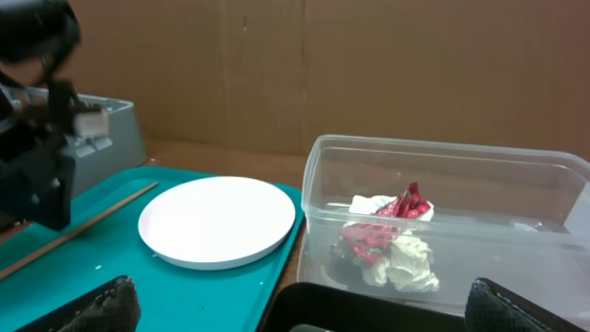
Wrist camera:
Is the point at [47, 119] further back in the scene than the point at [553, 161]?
no
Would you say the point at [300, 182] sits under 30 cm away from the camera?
no
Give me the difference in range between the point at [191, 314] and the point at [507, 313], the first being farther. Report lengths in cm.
23.4 cm
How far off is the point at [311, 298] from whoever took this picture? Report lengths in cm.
29.3 cm
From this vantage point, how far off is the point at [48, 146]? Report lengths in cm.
28.9 cm
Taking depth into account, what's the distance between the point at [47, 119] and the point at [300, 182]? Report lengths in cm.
34.3 cm
